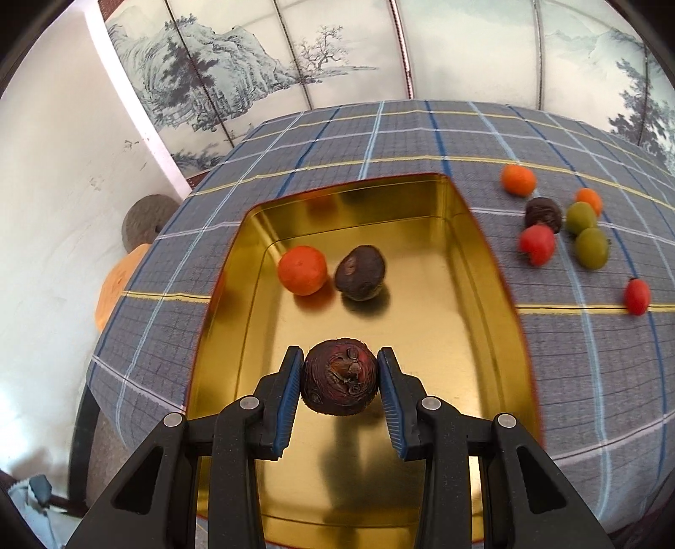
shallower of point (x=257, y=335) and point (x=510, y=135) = point (x=257, y=335)
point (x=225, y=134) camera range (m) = 1.134
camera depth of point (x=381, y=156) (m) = 0.317
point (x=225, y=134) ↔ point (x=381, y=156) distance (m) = 1.235
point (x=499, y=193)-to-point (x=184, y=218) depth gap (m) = 0.131
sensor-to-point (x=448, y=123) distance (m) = 0.356
